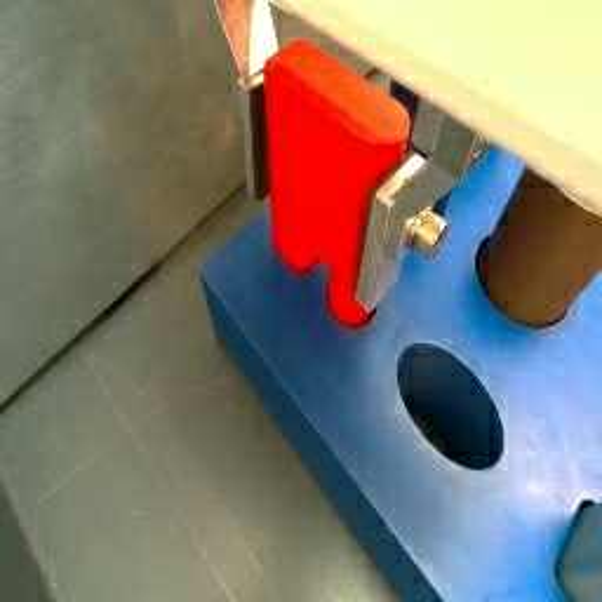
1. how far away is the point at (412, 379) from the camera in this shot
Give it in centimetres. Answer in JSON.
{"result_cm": 18.1}
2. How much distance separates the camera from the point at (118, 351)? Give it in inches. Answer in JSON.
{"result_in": 8.3}
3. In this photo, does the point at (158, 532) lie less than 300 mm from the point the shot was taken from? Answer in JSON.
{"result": true}
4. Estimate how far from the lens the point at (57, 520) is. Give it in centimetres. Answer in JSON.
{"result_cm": 17.2}
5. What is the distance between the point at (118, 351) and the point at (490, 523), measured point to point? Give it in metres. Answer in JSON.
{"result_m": 0.191}
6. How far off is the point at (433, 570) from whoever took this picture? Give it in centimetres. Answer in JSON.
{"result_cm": 12.1}
